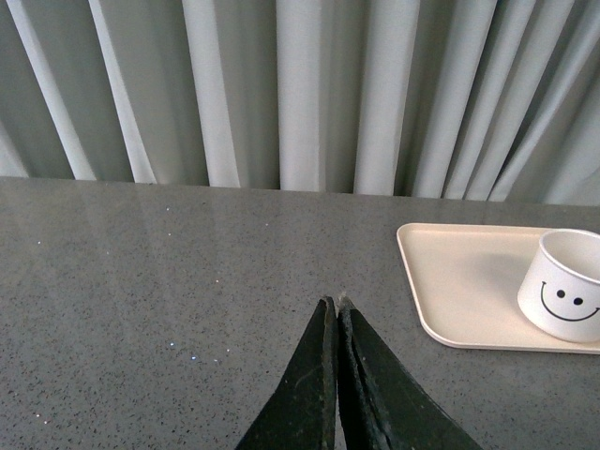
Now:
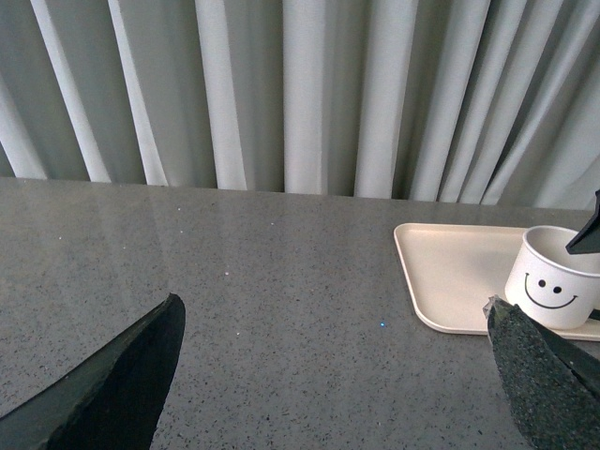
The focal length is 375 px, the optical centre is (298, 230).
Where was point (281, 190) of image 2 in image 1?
[277, 186]
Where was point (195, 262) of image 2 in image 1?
[183, 269]
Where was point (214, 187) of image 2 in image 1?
[205, 185]
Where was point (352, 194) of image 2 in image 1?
[351, 190]
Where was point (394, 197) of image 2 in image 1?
[396, 193]
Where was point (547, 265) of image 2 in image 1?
[566, 274]
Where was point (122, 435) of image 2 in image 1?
on the gripper
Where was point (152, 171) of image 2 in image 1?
[139, 166]
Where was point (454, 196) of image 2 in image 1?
[460, 192]
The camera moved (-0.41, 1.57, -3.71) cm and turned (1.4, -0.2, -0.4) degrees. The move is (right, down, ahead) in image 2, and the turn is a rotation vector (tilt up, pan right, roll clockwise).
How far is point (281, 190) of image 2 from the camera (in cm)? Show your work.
Same point in image 1: (277, 186)
Lens distortion: small
Corrected for the turn = (277, 186) rotated by (-1.4, 0.2, 0.4) degrees = (279, 195)
Shift in y = 195 - 190 = 5 px, too small to triangulate
Depth by eye ≈ 73.3 cm
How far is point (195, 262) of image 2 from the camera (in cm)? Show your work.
Same point in image 1: (183, 269)
Lens distortion: small
Corrected for the turn = (183, 269) rotated by (-1.4, 0.2, 0.4) degrees = (184, 277)
Shift in y = 277 - 262 = 15 px
Pixels from centre = 277 - 230 = 47 px
Depth = (focal length · move down - pixels from centre · move ahead) / shift = (375 · 1.57 - 47 · (-3.71)) / 15 = (588.75 - (-174.37)) / 15 = 763.12 / 15 = 50.9 cm
